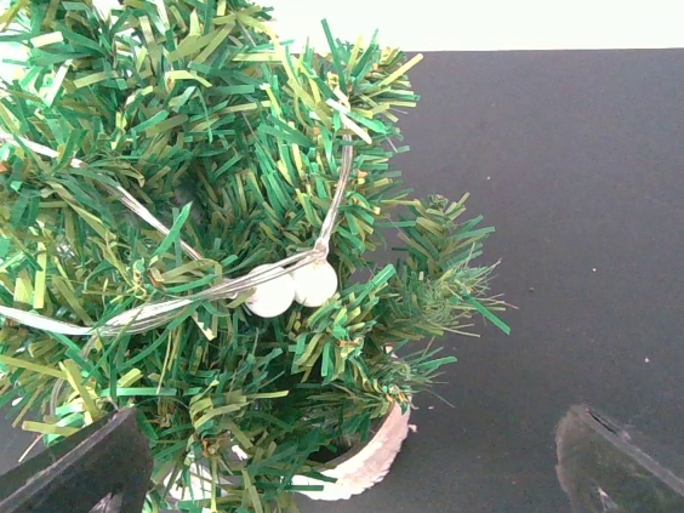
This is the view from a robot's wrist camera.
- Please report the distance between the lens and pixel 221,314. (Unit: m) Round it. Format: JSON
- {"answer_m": 0.12}
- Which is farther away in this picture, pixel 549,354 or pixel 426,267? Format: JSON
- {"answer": "pixel 549,354"}
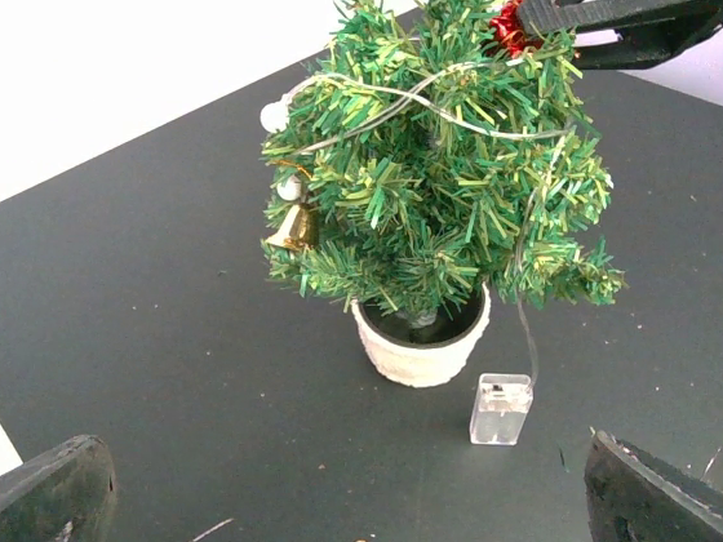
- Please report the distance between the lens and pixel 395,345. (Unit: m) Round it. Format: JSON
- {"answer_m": 0.36}
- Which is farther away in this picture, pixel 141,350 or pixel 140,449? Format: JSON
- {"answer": "pixel 141,350"}
